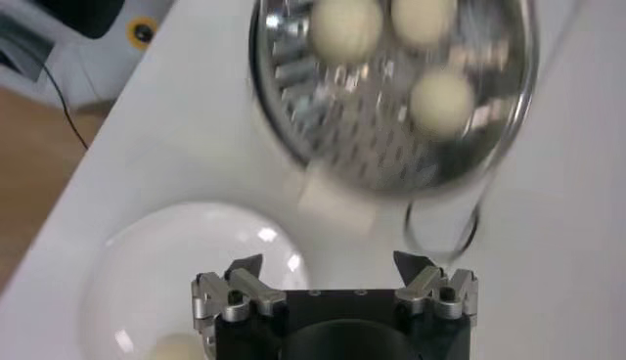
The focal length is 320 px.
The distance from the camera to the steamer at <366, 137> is 37.1 centimetres.
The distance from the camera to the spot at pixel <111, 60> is 85.8 centimetres.
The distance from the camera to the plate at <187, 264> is 45.7 centimetres.
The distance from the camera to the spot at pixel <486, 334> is 63.3 centimetres.
